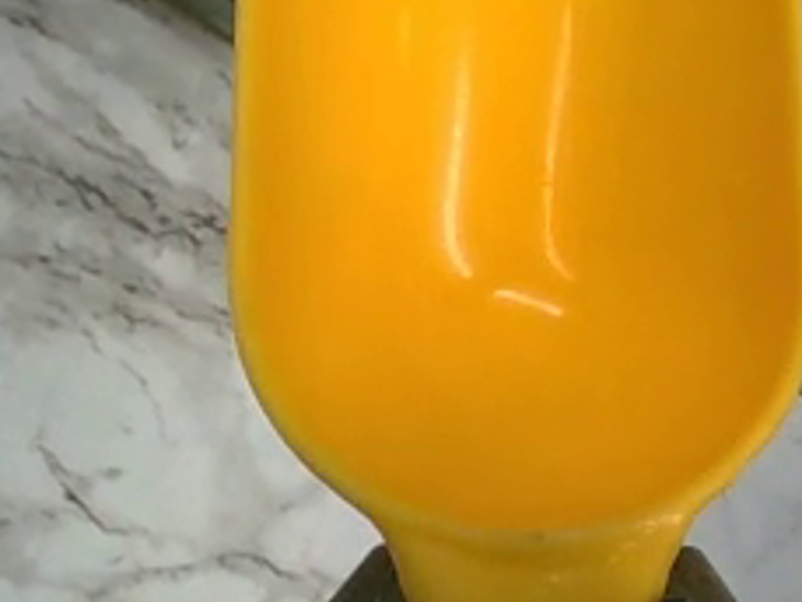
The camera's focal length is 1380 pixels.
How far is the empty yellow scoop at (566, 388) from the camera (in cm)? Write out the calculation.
Actual span: about 5.1 cm
Endpoints: (257, 388), (796, 388)
Span in pixels = 796 - 257 = 539 px
Depth = focal length * actual span / span in pixels = 1380 * 5.1 / 539 = 13.1 cm
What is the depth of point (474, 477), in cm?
12.5
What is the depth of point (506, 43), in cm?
14.2
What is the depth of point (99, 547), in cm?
31.5
